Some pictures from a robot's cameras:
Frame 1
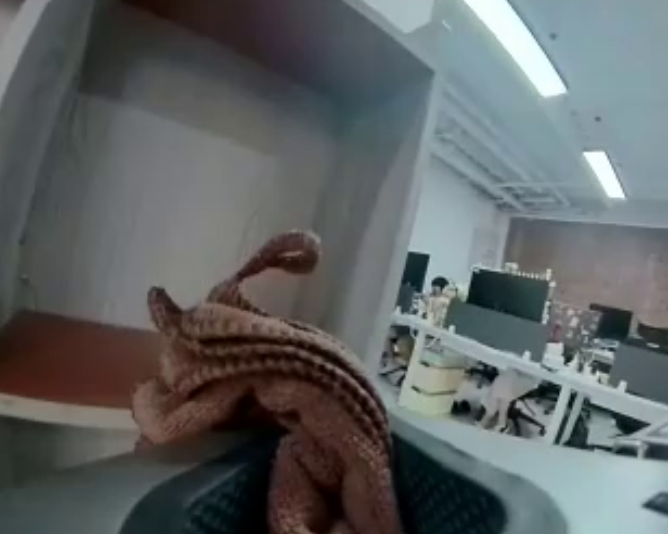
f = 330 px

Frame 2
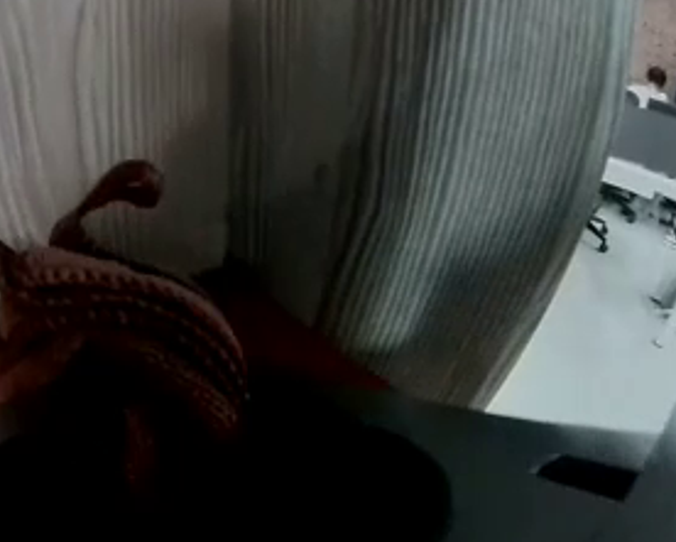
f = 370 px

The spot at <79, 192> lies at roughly 0.1 m from the camera.
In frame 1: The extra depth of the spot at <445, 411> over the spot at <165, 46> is 2.4 m.
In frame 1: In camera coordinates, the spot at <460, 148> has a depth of 3.9 m.
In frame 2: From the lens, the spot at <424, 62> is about 0.1 m away.
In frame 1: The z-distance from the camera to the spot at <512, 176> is 3.9 m.
